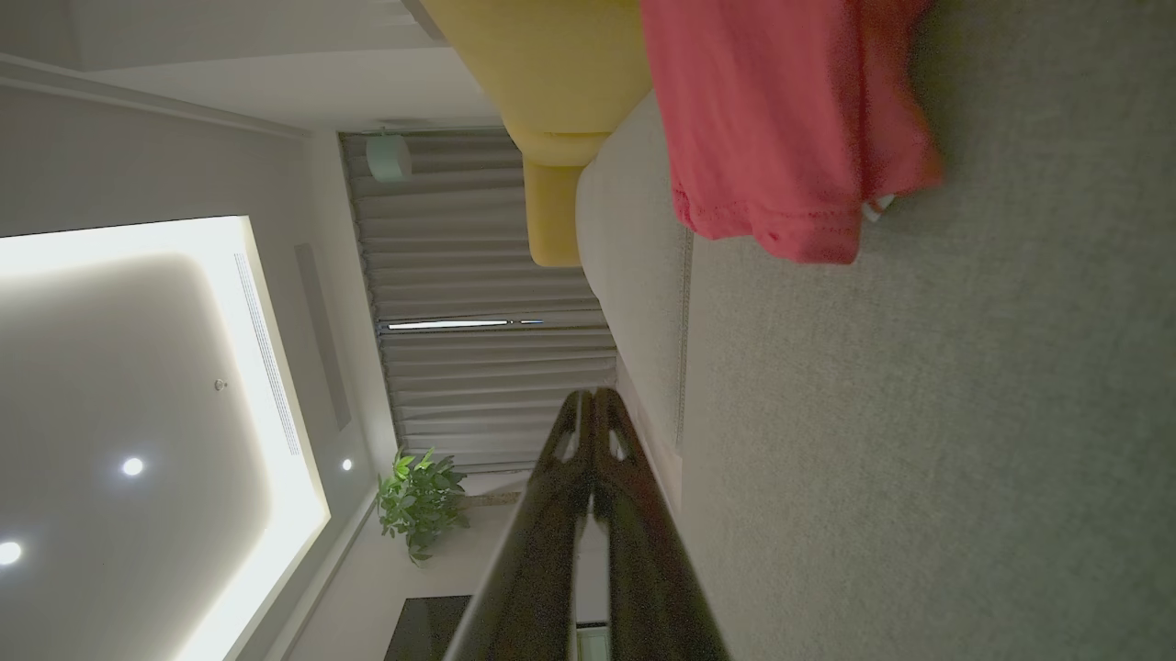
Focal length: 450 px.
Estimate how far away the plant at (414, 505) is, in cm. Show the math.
Real size ~ 78.1 cm
Endpoints: (382, 532), (457, 472)
Size in the image = sqrt((457 - 382)**2 + (532 - 472)**2) = 96 px
Depth = focal length * real size / size in the image = 450 * 78.1 / 96 = 366.1 cm
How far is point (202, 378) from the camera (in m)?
2.298
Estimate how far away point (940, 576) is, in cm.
13.4
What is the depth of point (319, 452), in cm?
342.2
